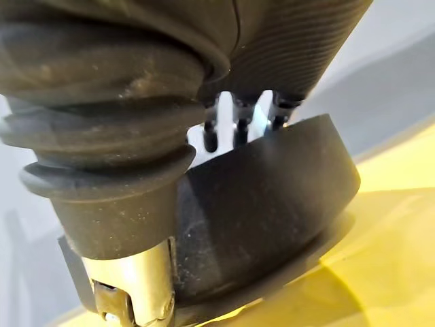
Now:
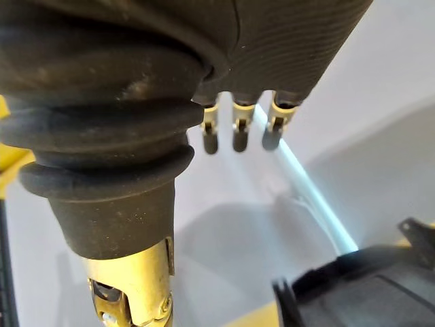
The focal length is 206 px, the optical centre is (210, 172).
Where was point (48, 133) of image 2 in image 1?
on the gripper
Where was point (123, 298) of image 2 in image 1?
on the gripper
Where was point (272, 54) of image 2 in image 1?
on the gripper
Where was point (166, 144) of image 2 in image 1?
on the gripper
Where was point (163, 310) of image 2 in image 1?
on the gripper
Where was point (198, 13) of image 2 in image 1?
on the gripper
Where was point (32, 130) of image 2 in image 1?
on the gripper
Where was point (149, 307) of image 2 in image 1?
on the gripper
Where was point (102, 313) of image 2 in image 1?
on the gripper
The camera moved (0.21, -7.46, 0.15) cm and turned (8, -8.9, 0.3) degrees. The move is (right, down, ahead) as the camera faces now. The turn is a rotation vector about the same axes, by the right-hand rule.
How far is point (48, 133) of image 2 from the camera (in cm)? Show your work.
Match in image 1: it moves with the camera, so can't triangulate
Estimated depth ≈ 4.5 cm
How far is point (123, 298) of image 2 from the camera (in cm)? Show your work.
Match in image 1: it moves with the camera, so can't triangulate
Estimated depth ≈ 7.9 cm
